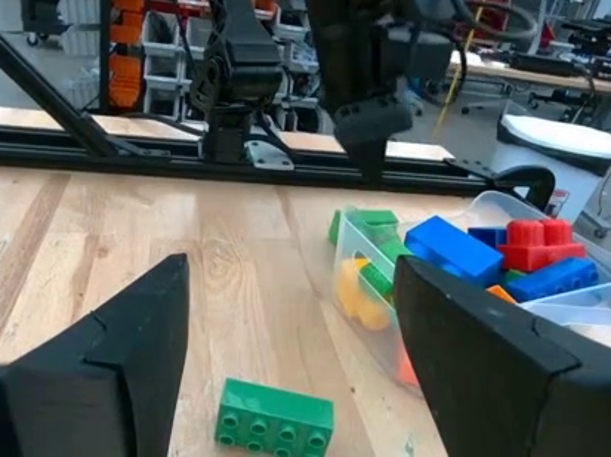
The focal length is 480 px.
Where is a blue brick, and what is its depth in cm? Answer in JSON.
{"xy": [568, 274], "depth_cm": 33.3}
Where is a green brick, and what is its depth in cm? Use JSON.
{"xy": [272, 420], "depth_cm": 26.2}
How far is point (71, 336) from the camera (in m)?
0.067
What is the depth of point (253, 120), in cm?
57.2
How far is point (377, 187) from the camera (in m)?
0.604
